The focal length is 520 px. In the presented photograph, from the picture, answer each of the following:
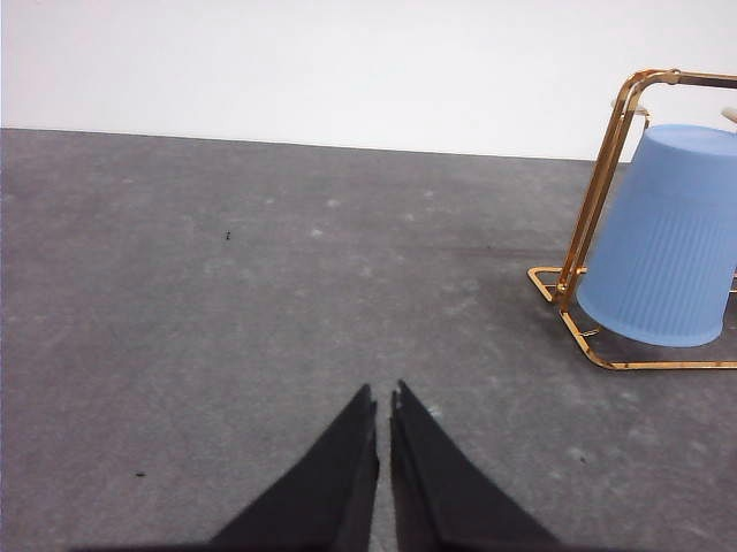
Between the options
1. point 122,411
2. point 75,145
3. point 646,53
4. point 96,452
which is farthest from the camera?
point 646,53

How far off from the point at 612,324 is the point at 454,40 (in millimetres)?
460

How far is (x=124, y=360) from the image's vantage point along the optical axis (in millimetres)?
307

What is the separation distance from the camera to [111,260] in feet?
1.32

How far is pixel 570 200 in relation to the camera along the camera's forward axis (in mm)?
606

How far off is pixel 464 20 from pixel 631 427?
1.696ft

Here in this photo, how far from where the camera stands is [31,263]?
388 mm

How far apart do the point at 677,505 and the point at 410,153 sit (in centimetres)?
54.4

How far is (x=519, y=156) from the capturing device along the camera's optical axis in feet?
2.40

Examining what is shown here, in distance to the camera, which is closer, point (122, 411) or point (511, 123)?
point (122, 411)

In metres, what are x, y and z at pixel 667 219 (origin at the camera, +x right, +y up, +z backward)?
(0.152, 0.030, -0.281)

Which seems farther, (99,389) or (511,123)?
(511,123)

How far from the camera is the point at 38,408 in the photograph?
0.889ft

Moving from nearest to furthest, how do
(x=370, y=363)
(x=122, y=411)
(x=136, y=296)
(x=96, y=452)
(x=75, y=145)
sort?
(x=96, y=452)
(x=122, y=411)
(x=370, y=363)
(x=136, y=296)
(x=75, y=145)

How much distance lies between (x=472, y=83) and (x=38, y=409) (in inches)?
23.11

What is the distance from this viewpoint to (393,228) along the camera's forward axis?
0.50 metres

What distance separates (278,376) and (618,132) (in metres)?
0.26

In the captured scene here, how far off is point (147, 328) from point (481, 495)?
0.30 m

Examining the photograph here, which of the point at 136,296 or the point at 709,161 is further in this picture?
the point at 136,296

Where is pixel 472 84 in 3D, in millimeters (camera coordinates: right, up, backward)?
(114, 245, -672)

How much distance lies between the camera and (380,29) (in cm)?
63.0

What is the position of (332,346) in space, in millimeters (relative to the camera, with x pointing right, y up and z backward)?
(-33, -46, -336)

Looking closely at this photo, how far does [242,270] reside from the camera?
0.41m
